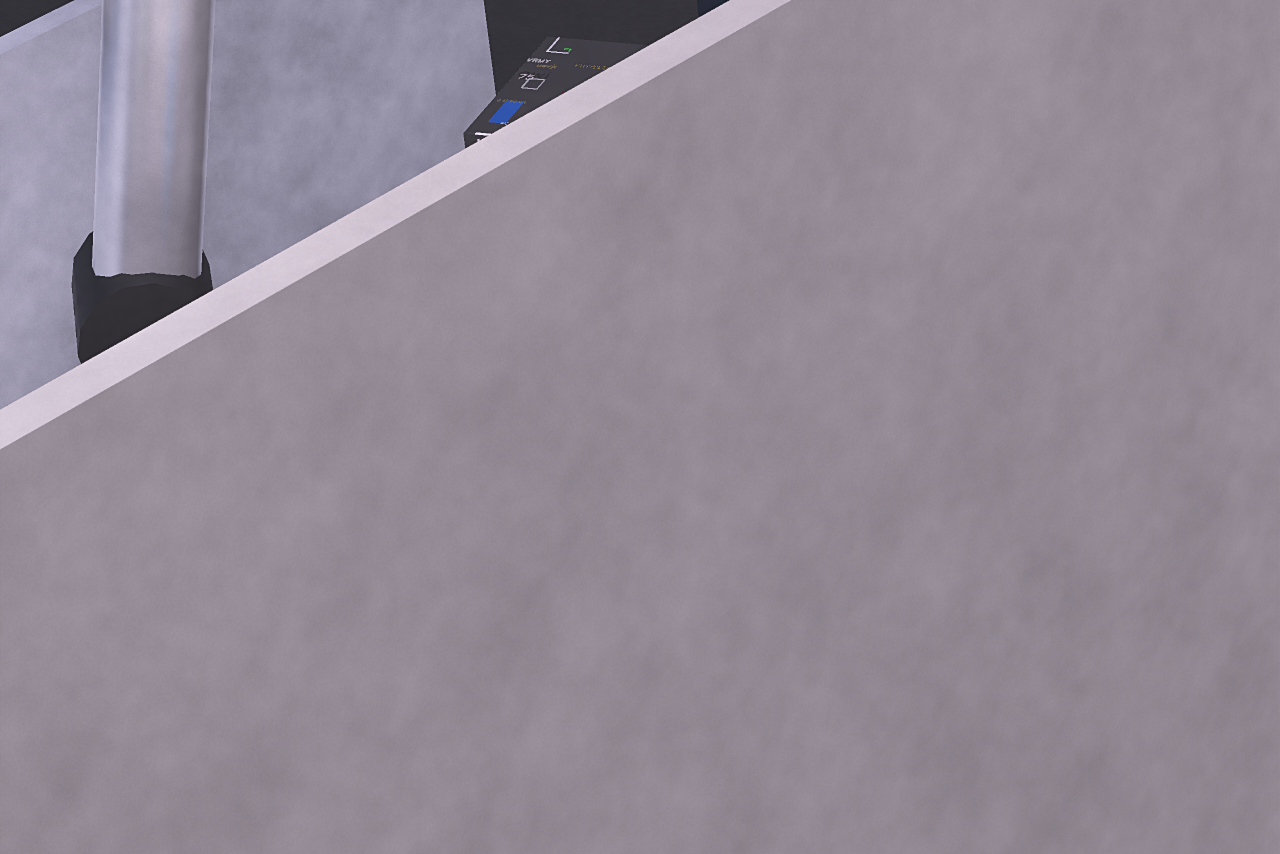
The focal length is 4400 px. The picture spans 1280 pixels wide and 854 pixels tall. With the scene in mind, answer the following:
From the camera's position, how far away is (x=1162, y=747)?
200.9 cm

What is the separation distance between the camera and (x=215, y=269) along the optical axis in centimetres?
295.0

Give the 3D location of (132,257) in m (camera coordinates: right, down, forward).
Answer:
(-0.282, -0.094, 2.442)

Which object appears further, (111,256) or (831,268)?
(111,256)

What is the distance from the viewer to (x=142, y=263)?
2444 millimetres

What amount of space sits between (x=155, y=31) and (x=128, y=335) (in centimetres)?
18.0

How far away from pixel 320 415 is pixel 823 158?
0.27 m

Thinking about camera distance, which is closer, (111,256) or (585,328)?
(585,328)

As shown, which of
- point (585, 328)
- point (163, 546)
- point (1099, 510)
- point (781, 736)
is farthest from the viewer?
point (1099, 510)

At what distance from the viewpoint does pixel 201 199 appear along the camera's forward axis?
2.45 meters

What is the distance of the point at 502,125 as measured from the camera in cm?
265.9

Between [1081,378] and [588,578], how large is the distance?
302 millimetres

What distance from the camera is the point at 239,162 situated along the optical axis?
293.7 cm

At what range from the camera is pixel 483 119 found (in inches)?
105.04

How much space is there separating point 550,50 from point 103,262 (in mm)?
402

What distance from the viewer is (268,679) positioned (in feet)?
5.09

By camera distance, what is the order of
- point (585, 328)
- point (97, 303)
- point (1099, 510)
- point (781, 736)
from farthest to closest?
point (97, 303) → point (1099, 510) → point (781, 736) → point (585, 328)

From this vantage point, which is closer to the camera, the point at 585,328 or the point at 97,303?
the point at 585,328

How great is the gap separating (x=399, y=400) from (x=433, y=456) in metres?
0.03

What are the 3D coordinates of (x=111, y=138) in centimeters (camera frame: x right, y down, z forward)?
(-29.0, -15.9, 241.6)

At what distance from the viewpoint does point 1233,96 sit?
1895 millimetres

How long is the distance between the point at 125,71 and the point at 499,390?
844mm

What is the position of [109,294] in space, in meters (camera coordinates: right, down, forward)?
(-0.294, -0.073, 2.437)
